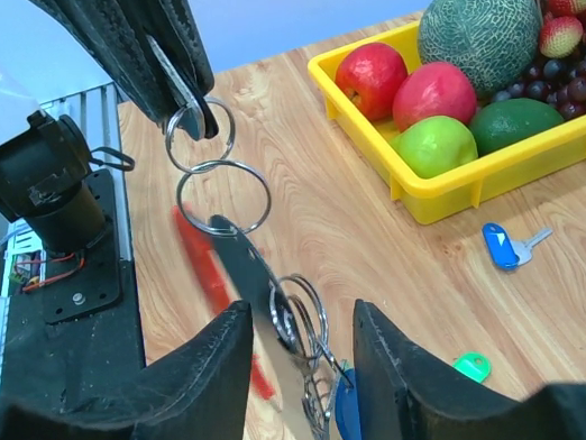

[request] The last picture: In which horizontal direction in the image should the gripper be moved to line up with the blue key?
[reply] Right
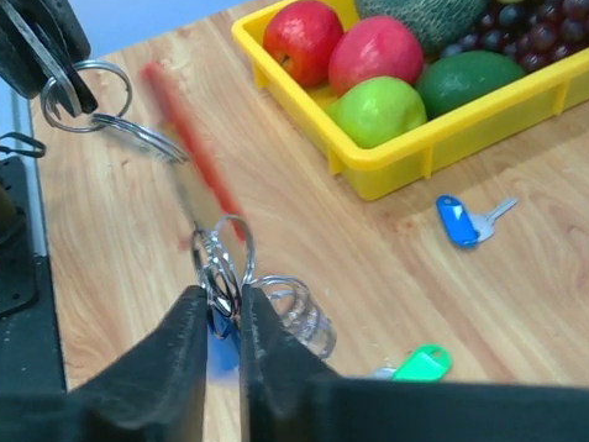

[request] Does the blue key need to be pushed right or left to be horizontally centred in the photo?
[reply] Left
